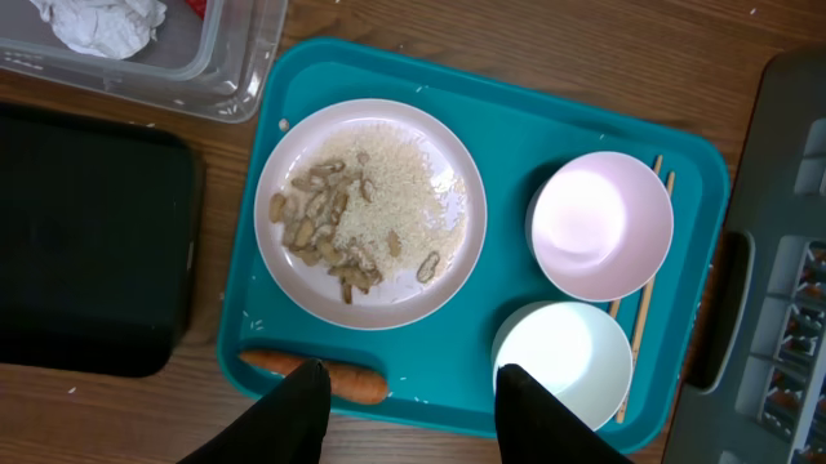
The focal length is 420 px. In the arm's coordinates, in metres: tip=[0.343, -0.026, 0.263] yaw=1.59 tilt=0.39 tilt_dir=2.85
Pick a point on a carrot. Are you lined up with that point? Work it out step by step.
Carrot: pixel (356, 382)
Spot straight below the gripper: (375, 248)
Offset right in the image: about -0.015 m
Offset up in the image: about -0.111 m
Image right, in the arm's axes = (cos(yaw), sin(yaw)) = (cos(1.59), sin(1.59)) = (-0.019, 1.000)
Image up, in the arm's axes = (-sin(yaw), cos(yaw)) = (-1.000, -0.019)
Move = offset right * image right + offset up * image up = -0.015 * (-0.019, 1.000) + (-0.111) * (-1.000, -0.019) = (0.111, -0.013) m
Target = tip + move = (0.343, -0.026) + (0.111, -0.013) = (0.454, -0.039) m
Length of the move = sqrt(0.111^2 + (-0.013)^2) = 0.112 m
Lined up (within 0.02 m)? 0.112 >= 0.02, so no
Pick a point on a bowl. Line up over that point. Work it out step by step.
Bowl: pixel (600, 214)
Spot straight below the gripper: (375, 248)
Offset right in the image: about 0.200 m
Offset up in the image: about 0.029 m
Image right, in the arm's axes = (cos(yaw), sin(yaw)) = (cos(1.59), sin(1.59)) = (-0.019, 1.000)
Image up, in the arm's axes = (-sin(yaw), cos(yaw)) = (-1.000, -0.019)
Move = offset right * image right + offset up * image up = 0.200 * (-0.019, 1.000) + 0.029 * (-1.000, -0.019) = (-0.033, 0.199) m
Target = tip + move = (0.343, -0.026) + (-0.033, 0.199) = (0.310, 0.173) m
Length of the move = sqrt((-0.033)^2 + 0.199^2) = 0.202 m
Already lined up (within 0.02 m)? 0.202 >= 0.02, so no
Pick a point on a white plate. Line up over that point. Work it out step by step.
White plate: pixel (403, 300)
Spot straight below the gripper: (375, 248)
Offset right in the image: about 0.024 m
Offset up in the image: about -0.046 m
Image right, in the arm's axes = (cos(yaw), sin(yaw)) = (cos(1.59), sin(1.59)) = (-0.019, 1.000)
Image up, in the arm's axes = (-sin(yaw), cos(yaw)) = (-1.000, -0.019)
Move = offset right * image right + offset up * image up = 0.024 * (-0.019, 1.000) + (-0.046) * (-1.000, -0.019) = (0.046, 0.025) m
Target = tip + move = (0.343, -0.026) + (0.046, 0.025) = (0.389, -0.001) m
Length of the move = sqrt(0.046^2 + 0.025^2) = 0.052 m
Already lined up (within 0.02 m)? 0.052 >= 0.02, so no
